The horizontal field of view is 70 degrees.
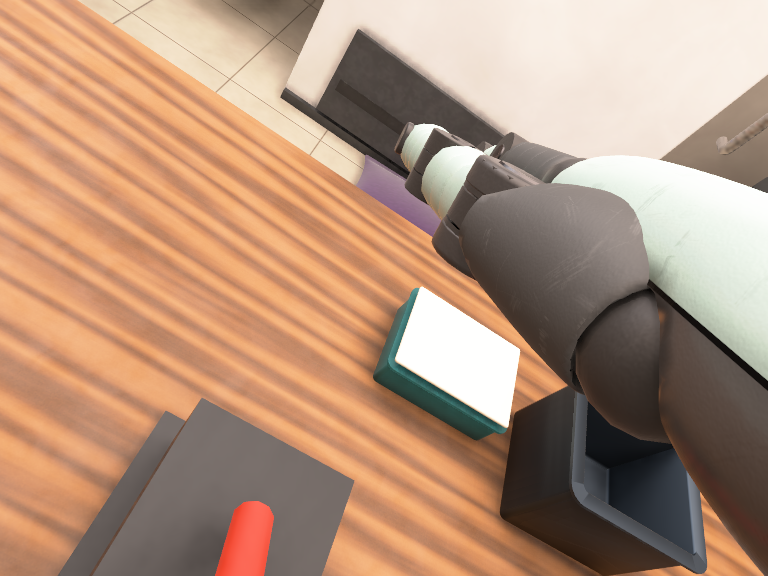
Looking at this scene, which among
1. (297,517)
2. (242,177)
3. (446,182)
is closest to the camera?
(446,182)

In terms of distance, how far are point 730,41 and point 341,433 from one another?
168.5cm

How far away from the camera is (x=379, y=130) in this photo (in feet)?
6.88

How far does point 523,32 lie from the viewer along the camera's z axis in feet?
5.66

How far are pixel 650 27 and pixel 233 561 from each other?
1825 millimetres

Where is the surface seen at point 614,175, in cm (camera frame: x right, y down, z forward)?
(4.1, -2.0, 9.7)

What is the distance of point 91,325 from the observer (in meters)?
0.52

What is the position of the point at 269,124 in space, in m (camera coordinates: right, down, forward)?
(-0.425, -0.607, 2.025)

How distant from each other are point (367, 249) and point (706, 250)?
0.69 metres

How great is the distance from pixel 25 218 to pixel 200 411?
0.30 m

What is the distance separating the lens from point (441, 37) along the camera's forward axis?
1.81 metres

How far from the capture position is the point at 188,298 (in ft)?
1.93

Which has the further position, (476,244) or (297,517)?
(297,517)

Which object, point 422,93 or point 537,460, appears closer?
point 537,460

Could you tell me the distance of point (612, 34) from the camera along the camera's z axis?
5.435ft

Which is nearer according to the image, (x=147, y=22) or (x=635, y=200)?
(x=635, y=200)

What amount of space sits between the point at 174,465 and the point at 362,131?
188.6cm

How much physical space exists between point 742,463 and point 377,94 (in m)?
2.07

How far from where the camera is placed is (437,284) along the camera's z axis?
78.9 centimetres

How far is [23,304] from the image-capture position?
50.4cm

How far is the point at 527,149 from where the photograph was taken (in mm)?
150

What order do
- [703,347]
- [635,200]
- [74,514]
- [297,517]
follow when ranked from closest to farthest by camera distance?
[703,347], [635,200], [297,517], [74,514]

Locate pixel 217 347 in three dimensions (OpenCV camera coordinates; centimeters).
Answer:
(-17.6, 6.3, 57.6)
